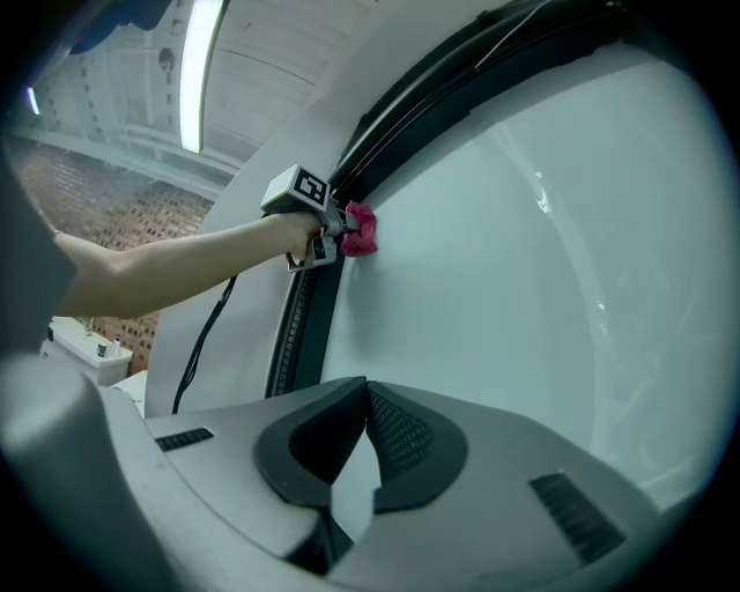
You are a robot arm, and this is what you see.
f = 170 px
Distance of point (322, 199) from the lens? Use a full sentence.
The z-distance from the camera to point (322, 199) is 0.240 metres.
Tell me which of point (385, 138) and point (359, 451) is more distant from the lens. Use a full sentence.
Out of point (385, 138) and point (359, 451), the one further from the camera is point (385, 138).
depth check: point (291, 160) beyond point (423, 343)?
Yes
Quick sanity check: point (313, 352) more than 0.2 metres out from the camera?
Yes
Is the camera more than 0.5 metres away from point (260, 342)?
No
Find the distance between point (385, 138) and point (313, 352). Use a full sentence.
distance from point (385, 138) to point (313, 352) is roughly 0.476 metres
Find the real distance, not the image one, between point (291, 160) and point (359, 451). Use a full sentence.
distance from point (291, 160) to point (359, 451) is roughly 0.776 metres
